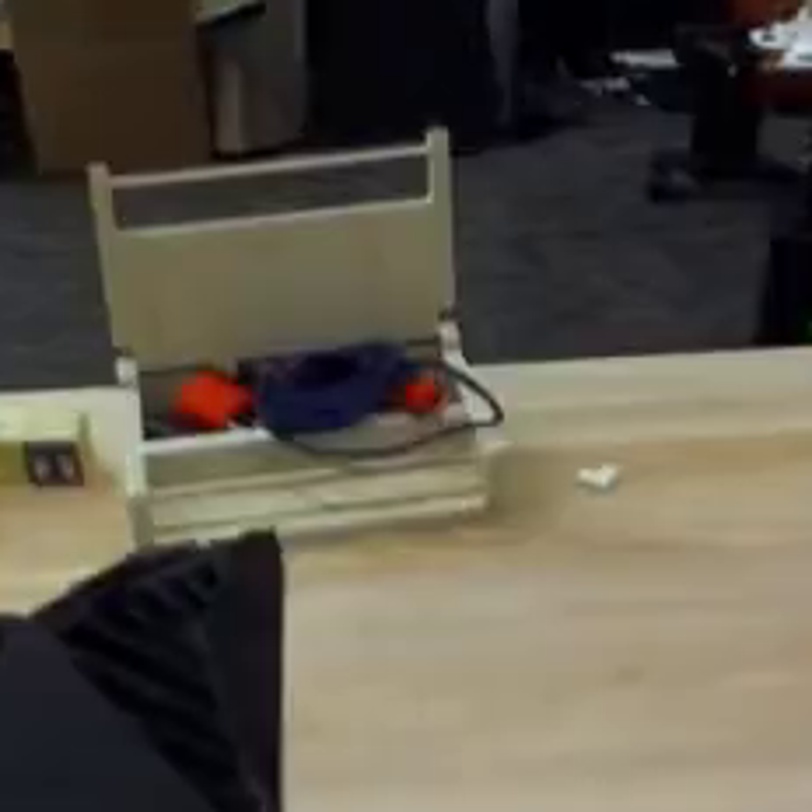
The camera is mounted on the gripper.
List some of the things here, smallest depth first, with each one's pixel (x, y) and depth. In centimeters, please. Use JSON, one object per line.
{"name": "wooden box", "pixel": [180, 299], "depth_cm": 67.6}
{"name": "wooden letter block", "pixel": [50, 463], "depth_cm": 68.6}

